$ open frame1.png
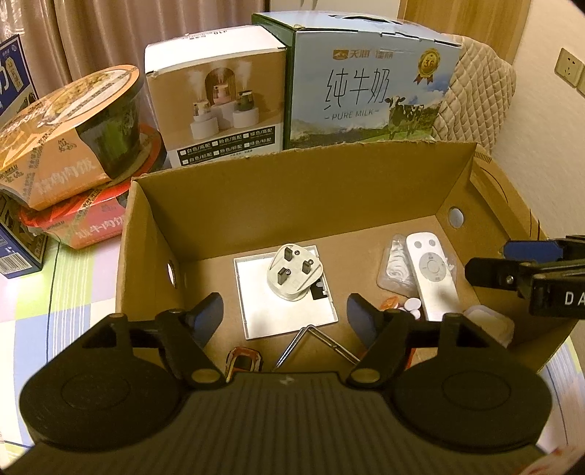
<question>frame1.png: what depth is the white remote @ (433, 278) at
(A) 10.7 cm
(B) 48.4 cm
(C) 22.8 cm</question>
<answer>(C) 22.8 cm</answer>
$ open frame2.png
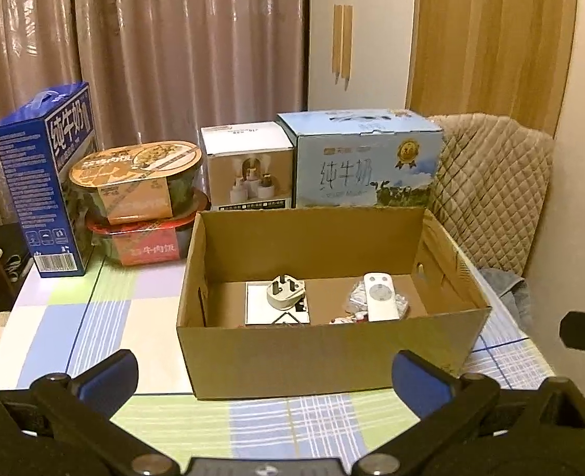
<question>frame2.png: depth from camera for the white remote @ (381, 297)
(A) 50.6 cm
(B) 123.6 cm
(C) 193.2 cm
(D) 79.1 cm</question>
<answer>(A) 50.6 cm</answer>
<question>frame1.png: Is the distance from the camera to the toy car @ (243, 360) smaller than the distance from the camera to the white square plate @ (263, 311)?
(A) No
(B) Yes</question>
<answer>(B) Yes</answer>
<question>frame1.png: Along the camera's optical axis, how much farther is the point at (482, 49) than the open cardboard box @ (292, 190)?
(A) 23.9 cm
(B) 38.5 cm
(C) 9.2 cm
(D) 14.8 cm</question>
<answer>(D) 14.8 cm</answer>
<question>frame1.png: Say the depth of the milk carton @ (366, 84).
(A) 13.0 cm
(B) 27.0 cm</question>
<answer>(B) 27.0 cm</answer>
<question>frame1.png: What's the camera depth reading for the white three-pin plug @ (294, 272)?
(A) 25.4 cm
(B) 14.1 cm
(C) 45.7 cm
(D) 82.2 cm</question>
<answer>(A) 25.4 cm</answer>
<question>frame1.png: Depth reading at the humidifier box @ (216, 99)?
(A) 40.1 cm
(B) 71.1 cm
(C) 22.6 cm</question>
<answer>(C) 22.6 cm</answer>
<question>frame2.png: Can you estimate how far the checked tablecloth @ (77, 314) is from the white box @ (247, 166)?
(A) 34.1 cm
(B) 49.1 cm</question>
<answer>(A) 34.1 cm</answer>
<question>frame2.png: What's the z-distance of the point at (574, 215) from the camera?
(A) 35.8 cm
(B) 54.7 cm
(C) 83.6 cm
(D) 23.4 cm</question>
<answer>(C) 83.6 cm</answer>
